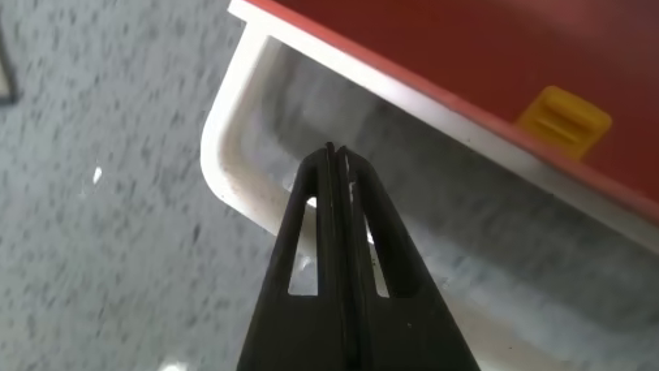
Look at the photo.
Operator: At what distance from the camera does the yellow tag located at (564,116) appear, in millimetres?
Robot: 149
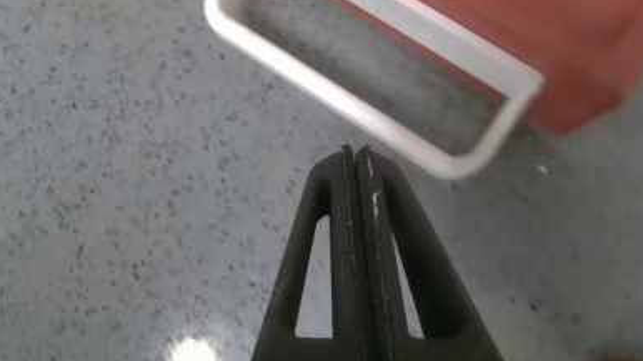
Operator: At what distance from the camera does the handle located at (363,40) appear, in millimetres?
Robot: 285
